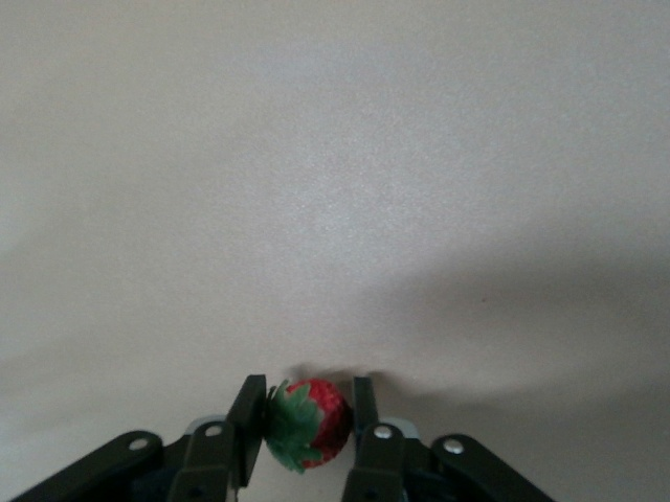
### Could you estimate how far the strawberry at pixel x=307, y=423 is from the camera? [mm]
Around 136 millimeters.

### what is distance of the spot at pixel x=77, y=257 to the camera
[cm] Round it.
Estimated at 21 centimeters.

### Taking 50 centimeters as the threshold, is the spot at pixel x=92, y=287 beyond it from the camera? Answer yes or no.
No

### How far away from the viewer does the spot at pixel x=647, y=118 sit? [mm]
Roughly 135 millimeters.

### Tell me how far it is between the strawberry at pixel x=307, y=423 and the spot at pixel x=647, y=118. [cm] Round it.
15 centimeters

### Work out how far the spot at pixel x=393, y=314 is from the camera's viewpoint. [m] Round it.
Its depth is about 0.16 meters.

